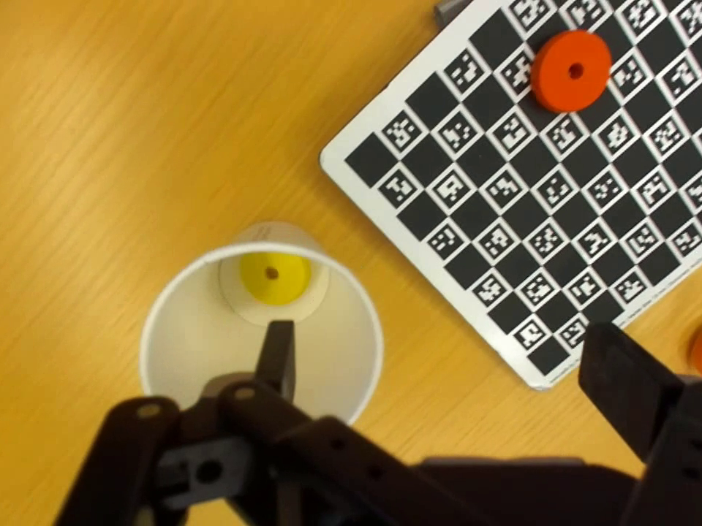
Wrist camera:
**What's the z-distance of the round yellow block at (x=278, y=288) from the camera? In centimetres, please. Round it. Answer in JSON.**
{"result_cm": 29}

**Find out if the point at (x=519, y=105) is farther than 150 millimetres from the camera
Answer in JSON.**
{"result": true}

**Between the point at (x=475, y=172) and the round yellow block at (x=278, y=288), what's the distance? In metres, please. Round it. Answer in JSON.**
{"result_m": 0.12}

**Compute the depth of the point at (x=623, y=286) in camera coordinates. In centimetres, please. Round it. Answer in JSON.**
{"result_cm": 31}

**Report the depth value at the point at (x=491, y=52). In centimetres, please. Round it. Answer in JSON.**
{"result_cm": 26}

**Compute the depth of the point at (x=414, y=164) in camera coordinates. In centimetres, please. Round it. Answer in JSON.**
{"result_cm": 27}

